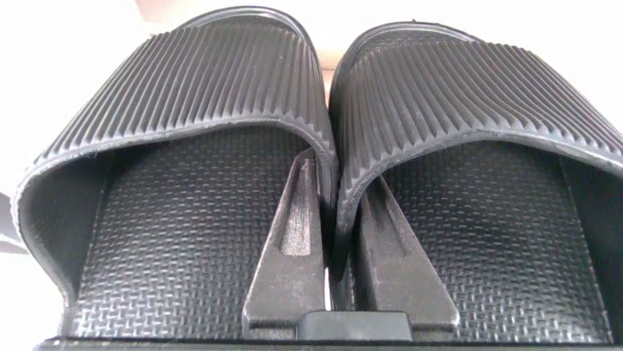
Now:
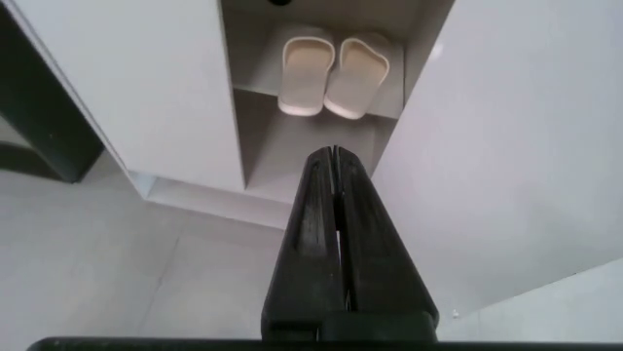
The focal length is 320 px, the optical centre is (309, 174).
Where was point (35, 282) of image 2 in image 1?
out of view
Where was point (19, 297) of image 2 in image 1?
out of view
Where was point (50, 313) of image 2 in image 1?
out of view
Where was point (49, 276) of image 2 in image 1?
out of view
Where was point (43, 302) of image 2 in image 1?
out of view
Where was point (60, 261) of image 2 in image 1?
out of view
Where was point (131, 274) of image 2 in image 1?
out of view
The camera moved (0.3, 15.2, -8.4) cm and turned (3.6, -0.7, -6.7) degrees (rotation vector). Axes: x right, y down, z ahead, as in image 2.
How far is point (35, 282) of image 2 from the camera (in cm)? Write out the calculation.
In image 1: out of view, so can't triangulate
Estimated depth ≈ 71.5 cm
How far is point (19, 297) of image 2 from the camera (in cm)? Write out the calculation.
In image 1: out of view, so can't triangulate
Estimated depth ≈ 69.9 cm
